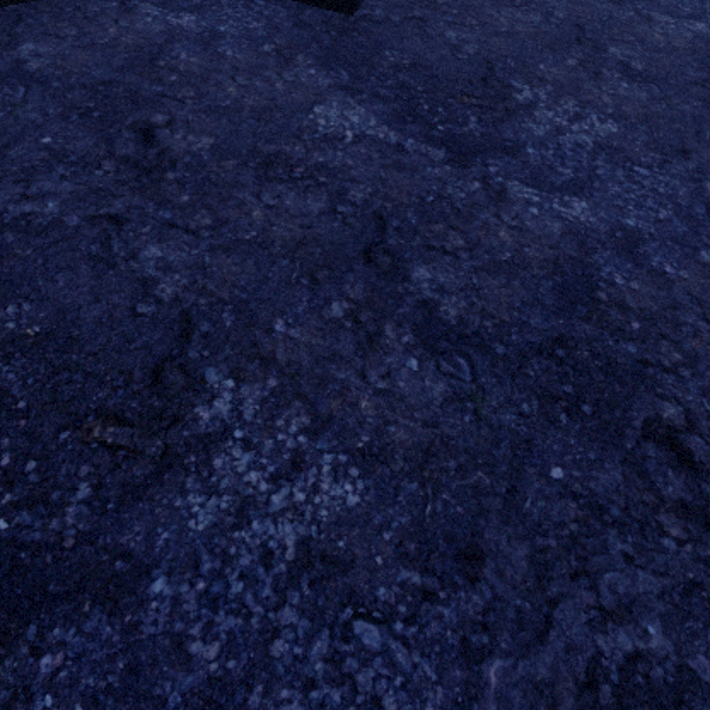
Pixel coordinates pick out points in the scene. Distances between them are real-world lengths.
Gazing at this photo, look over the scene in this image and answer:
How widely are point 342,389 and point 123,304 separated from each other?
1.13m

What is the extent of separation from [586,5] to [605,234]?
128 inches

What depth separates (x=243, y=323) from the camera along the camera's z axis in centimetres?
259

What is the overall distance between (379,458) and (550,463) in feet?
2.39

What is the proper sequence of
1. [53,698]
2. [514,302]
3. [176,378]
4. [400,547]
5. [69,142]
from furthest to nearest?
[69,142], [514,302], [176,378], [400,547], [53,698]

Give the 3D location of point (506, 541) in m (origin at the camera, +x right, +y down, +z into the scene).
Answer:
(0.57, 0.70, 2.23)

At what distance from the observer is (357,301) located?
276 cm

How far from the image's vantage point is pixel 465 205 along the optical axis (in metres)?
3.25

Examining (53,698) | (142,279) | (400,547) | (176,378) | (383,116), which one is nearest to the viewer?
(53,698)

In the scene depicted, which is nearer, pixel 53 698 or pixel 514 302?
pixel 53 698

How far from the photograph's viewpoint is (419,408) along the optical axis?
2479mm

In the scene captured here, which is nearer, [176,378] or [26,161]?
[176,378]

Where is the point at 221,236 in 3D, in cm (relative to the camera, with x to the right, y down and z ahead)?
(-73, -65, 287)

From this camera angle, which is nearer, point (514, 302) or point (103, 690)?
point (103, 690)

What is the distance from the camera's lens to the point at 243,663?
1888mm

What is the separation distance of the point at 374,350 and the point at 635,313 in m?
1.44

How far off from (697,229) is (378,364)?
90.1 inches

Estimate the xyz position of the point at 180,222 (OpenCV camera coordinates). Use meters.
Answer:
(-0.96, -0.73, 2.88)

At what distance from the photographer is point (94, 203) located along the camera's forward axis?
2876 millimetres

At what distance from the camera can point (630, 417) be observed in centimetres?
261

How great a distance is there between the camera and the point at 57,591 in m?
1.91

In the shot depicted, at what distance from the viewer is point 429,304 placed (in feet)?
9.21

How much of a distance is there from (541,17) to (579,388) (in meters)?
3.92
